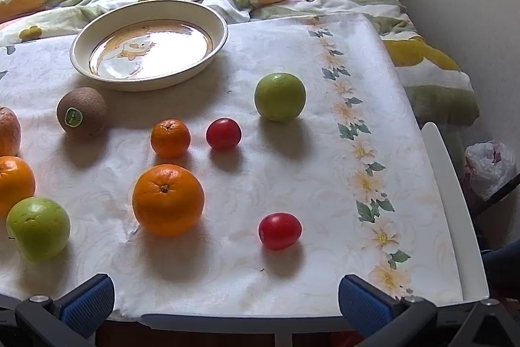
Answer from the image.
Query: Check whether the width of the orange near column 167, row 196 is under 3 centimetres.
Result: Nope.
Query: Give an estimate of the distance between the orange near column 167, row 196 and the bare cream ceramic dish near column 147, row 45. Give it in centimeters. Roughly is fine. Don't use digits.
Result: Twenty-seven centimetres.
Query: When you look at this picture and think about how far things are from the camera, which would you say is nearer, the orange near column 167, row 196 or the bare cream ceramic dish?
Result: The orange.
